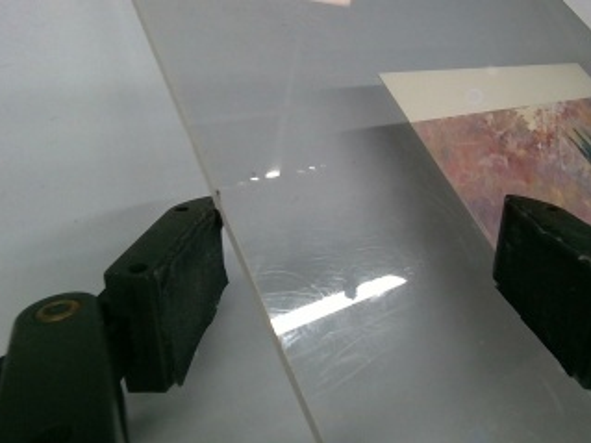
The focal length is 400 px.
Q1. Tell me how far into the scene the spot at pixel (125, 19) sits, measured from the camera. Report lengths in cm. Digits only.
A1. 13.6

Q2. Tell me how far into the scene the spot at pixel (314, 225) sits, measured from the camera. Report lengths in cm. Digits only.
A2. 12.3

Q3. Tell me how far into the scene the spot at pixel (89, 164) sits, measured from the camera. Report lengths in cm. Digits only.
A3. 11.6

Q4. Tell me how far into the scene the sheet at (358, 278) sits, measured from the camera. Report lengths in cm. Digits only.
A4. 12.1

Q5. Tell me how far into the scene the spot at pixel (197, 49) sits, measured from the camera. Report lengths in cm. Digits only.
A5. 14.2

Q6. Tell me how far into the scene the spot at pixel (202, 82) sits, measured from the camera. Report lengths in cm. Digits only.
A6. 13.8

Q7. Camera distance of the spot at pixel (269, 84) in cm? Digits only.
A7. 14.7

